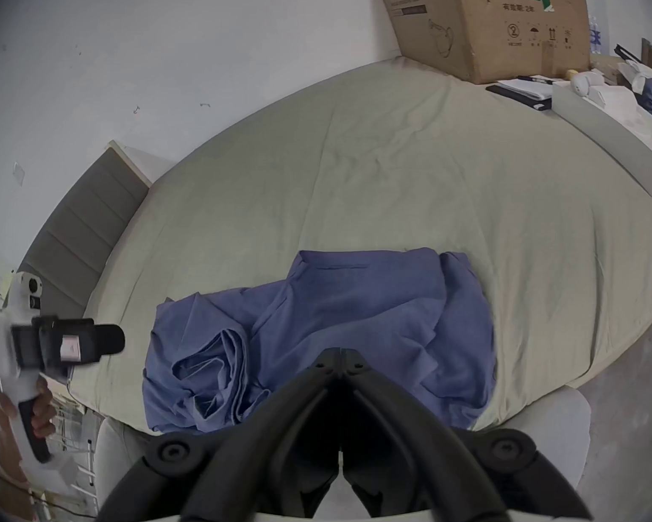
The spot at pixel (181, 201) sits 63.2 centimetres from the camera.
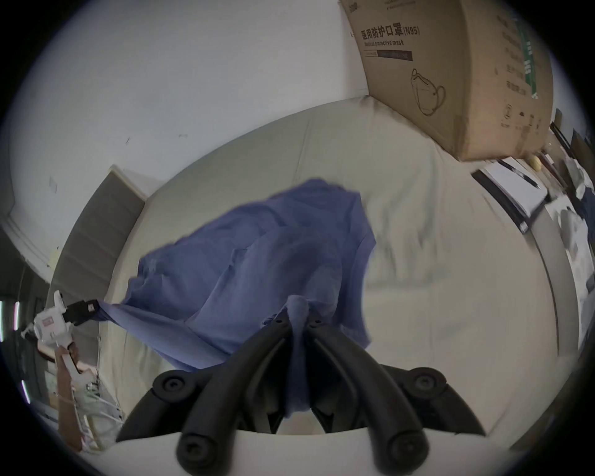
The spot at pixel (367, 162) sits 32.7 centimetres from the camera.
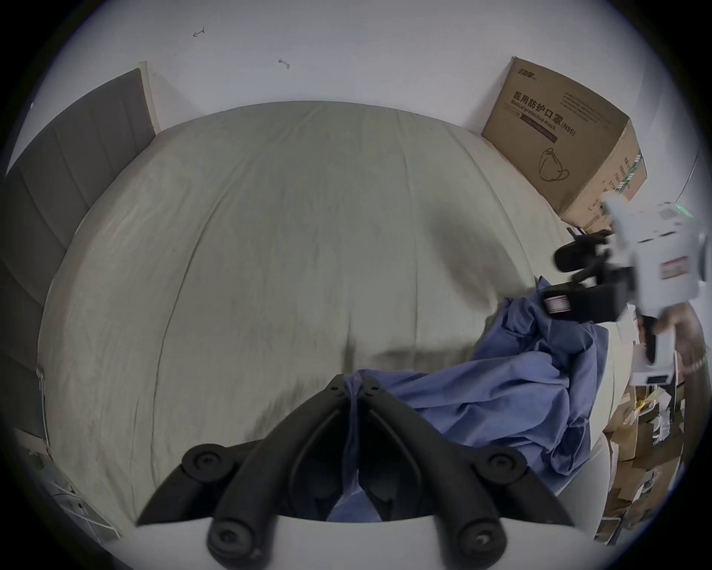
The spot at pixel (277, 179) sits 28.3 centimetres from the camera.
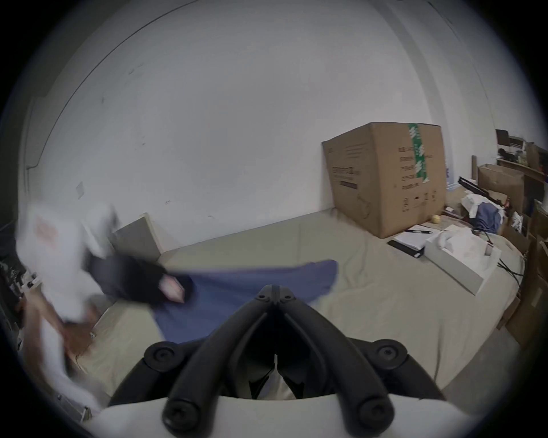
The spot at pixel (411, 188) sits 54.5 centimetres from the camera.
